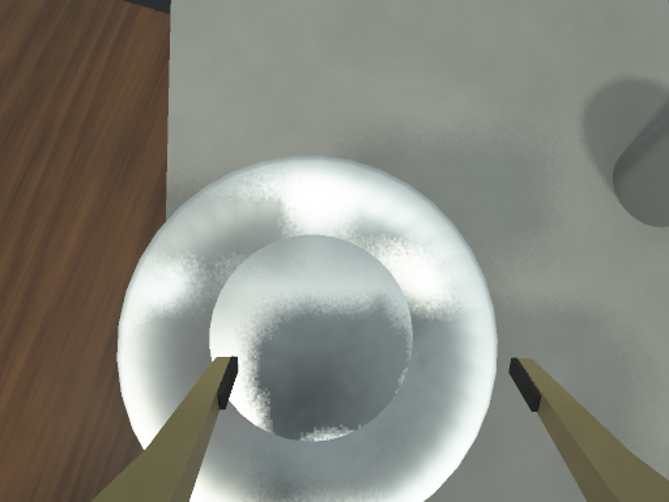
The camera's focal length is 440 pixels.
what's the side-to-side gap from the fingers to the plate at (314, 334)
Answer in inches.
0.8 to the left
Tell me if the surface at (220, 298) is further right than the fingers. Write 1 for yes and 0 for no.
0
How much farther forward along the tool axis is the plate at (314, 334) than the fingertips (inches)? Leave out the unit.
3.9
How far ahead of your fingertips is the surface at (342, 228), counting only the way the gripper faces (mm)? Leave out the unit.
129
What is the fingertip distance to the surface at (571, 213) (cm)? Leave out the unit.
19.7
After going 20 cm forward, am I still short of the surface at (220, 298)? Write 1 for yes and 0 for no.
0
